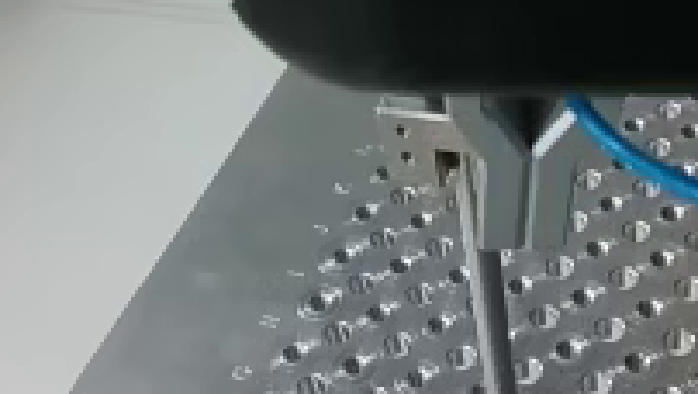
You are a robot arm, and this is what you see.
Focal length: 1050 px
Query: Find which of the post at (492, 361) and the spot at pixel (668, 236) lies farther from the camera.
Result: The spot at pixel (668, 236) is farther.
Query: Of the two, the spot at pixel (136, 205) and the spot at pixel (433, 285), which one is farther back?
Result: It would be the spot at pixel (136, 205).
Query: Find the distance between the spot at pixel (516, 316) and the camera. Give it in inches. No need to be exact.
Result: The camera is 12 inches from the spot at pixel (516, 316).
